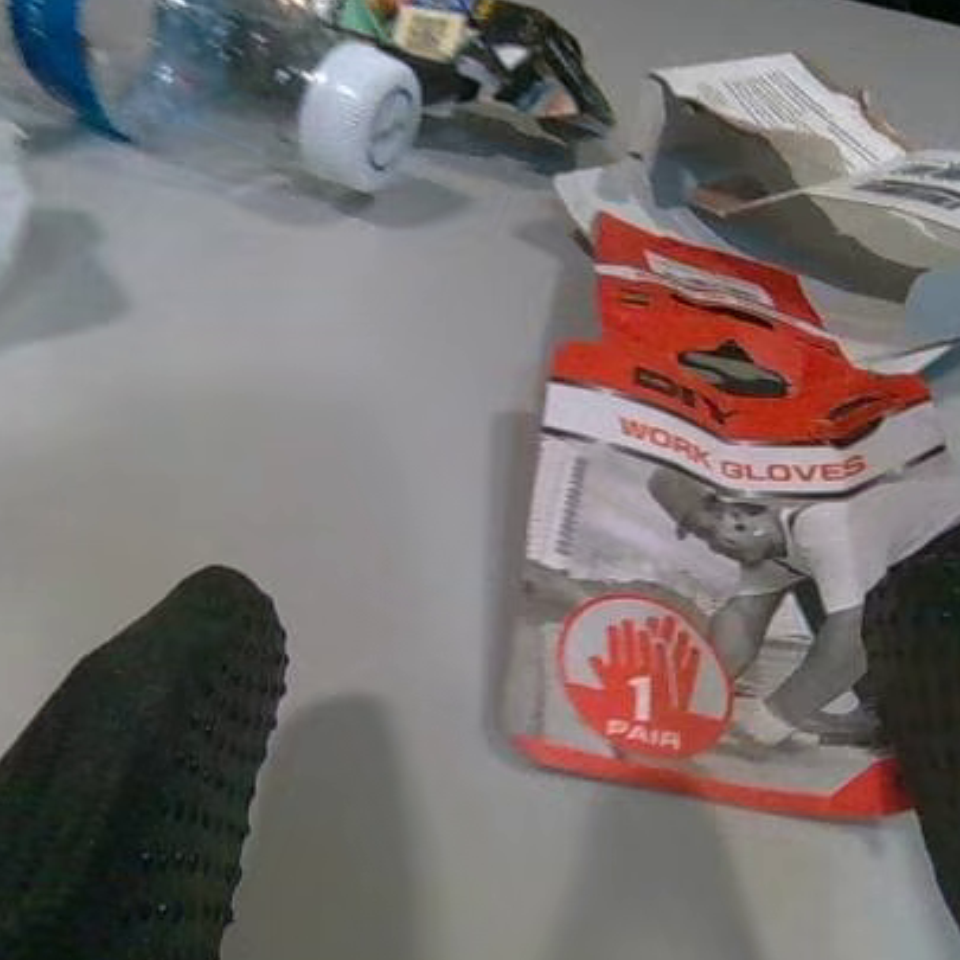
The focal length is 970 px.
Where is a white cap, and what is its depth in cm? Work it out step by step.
Pixel: (359, 112)
Edges: (331, 178), (387, 56)
Size in the image = sqrt((387 - 331)^2 + (178 - 56)^2) = 134 px
Actual size ≈ 2.9 cm
Depth = focal length * actual size / size in the image = 970 * 2.9 / 134 = 21.0 cm
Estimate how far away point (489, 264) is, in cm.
21.7
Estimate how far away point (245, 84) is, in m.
0.227
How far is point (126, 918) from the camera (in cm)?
6.3
